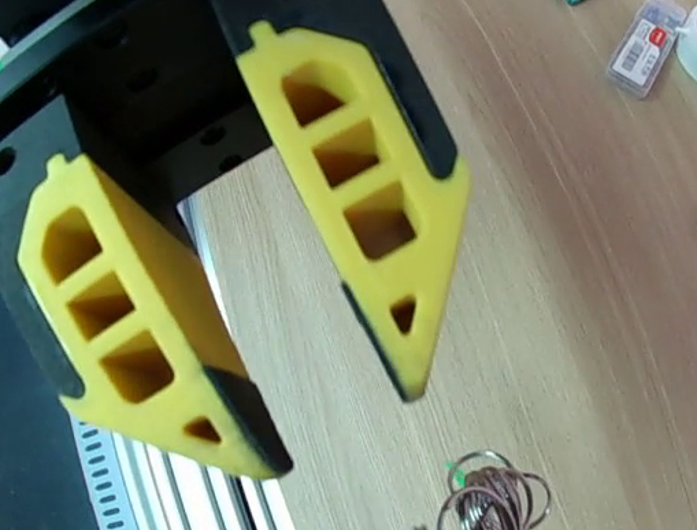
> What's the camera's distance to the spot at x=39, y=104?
9.6 cm
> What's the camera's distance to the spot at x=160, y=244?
10.6 cm
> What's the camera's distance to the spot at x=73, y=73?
9.6 cm
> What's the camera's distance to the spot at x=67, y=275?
9.0 cm
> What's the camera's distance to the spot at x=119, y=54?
9.9 cm
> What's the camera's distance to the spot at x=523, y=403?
38.2 cm
